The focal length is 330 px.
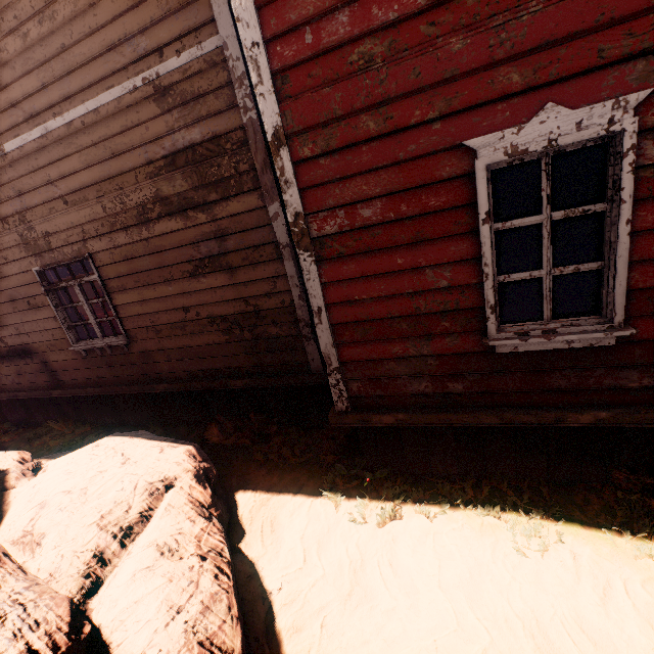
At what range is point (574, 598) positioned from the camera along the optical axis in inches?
97.8

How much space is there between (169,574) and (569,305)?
5916 mm

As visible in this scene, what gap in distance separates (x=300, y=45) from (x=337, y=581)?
14.7 ft

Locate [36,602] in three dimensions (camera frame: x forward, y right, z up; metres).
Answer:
(2.06, -1.83, -1.73)

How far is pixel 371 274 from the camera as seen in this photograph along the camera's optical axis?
2.97 m

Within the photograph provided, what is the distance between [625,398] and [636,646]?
5.55 ft

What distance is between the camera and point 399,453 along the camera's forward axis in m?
3.80

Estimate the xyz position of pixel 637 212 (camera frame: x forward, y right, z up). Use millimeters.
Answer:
(2271, 2154, 799)

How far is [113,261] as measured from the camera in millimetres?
4988

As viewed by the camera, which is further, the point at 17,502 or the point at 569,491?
the point at 17,502

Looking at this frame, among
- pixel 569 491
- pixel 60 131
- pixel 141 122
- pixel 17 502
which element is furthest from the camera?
pixel 60 131

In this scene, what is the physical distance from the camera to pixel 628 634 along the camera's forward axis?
2227mm

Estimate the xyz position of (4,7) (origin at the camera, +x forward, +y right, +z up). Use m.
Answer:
(3.98, -3.92, 3.88)

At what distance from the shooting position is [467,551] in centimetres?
297

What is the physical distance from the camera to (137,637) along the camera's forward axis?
2117mm

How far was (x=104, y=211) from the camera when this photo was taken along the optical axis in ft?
15.4

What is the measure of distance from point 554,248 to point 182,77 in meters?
8.66

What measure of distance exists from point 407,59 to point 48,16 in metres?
4.53

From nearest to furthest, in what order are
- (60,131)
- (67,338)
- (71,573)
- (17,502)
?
(71,573), (17,502), (60,131), (67,338)

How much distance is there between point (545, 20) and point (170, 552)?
4.72 m

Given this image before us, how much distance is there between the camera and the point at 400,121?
2465mm

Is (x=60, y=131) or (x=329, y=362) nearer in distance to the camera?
(x=329, y=362)

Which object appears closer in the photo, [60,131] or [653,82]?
[653,82]
